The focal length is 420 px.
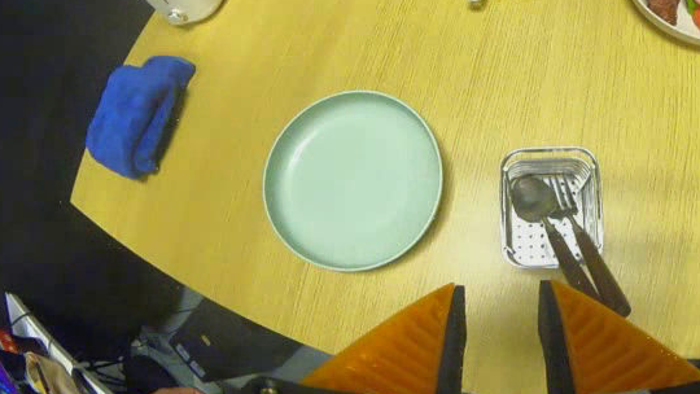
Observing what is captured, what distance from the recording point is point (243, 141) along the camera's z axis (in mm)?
545

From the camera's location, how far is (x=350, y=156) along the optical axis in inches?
18.27

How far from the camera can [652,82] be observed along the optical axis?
0.339m

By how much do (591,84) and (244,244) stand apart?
445 millimetres

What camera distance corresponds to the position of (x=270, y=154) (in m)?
0.478

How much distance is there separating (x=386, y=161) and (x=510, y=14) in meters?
0.247

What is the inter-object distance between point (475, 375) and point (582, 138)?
0.289 metres

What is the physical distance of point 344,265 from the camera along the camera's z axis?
0.432m

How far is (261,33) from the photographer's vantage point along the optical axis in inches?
23.10

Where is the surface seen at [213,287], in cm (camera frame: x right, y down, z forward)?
(-18.0, 13.3, 51.3)

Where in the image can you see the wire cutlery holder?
[550, 208]

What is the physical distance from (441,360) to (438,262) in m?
0.307

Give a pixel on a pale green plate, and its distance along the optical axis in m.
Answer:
(350,179), 0.457 m

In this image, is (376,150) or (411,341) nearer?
(411,341)

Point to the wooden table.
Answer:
(687, 158)

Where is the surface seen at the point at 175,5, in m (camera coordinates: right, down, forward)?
(-0.319, -0.330, 0.603)

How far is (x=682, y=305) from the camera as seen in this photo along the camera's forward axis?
0.289 metres

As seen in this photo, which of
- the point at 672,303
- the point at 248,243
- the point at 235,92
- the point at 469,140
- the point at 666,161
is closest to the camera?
the point at 672,303

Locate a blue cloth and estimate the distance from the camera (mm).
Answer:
(140, 114), 552 mm

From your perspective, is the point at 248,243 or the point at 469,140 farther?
the point at 248,243

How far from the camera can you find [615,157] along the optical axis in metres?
0.345
